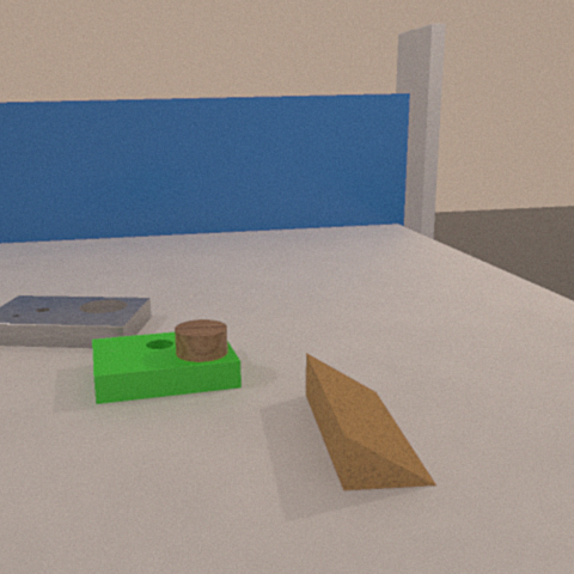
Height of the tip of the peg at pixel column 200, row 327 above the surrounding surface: 2.2 cm
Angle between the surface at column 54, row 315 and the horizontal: 1°
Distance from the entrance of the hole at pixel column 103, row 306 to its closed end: 0.7 cm
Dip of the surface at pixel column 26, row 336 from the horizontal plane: 90°
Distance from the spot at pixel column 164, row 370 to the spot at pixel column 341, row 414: 16.2 cm
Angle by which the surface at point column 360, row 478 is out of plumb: 0°
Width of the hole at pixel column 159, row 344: 2.4 cm
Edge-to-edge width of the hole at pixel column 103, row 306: 5.0 cm
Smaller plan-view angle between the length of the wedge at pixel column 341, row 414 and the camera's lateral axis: 82°
